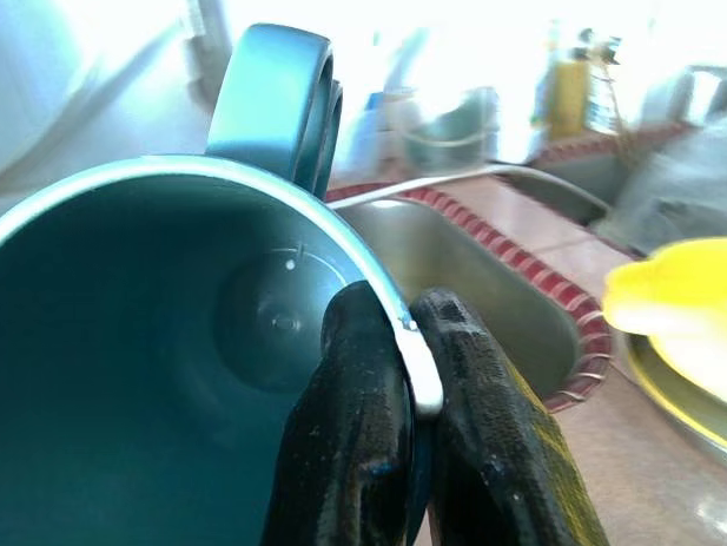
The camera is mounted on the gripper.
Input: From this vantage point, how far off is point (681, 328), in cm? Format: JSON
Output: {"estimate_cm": 20.1}
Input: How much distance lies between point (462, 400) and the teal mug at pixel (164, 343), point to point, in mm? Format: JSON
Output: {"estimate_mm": 95}
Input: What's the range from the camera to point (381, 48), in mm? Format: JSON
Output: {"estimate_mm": 449}
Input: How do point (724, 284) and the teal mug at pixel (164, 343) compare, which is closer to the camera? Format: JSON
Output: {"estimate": "teal mug at pixel (164, 343)"}
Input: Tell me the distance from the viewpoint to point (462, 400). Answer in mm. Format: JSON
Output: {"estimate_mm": 62}
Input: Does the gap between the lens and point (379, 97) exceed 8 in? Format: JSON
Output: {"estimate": true}
